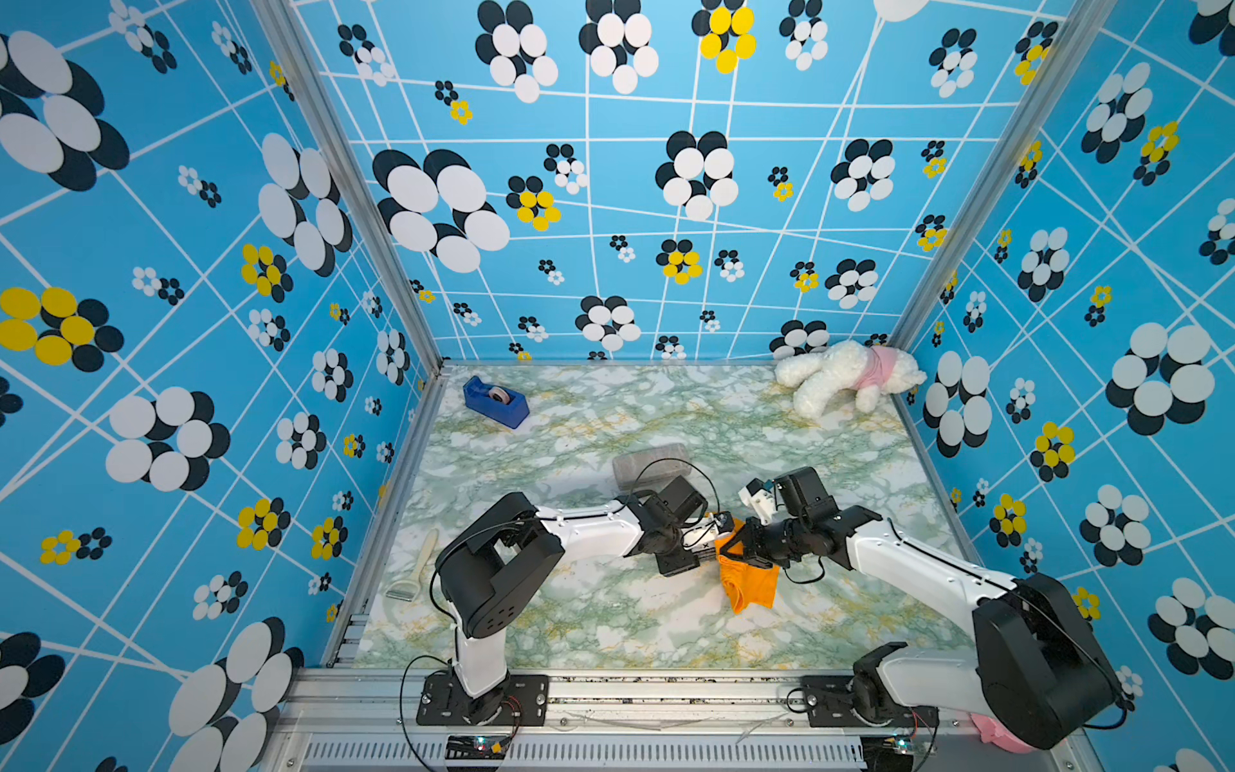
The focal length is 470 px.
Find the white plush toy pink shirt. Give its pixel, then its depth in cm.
(869, 370), 107.6 cm
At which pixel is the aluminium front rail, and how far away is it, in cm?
(348, 720), 74.8 cm
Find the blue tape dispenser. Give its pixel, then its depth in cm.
(507, 408), 106.4 cm
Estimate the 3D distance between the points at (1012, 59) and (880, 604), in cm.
92.9
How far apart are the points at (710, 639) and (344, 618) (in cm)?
67.6
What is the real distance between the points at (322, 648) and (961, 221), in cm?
145.8
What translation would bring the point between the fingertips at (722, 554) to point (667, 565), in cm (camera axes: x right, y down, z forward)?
-10.0, 0.8, -3.4
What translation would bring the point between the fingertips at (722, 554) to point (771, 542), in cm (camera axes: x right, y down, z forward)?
6.2, -4.8, -9.0
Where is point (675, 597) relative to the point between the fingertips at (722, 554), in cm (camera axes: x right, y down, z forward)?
-8.2, 8.5, 1.7
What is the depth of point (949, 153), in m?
0.864
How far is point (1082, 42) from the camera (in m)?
0.707
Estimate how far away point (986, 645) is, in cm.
43.7
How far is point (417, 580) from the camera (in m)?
0.870
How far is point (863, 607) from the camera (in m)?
0.846
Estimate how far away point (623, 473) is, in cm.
98.4
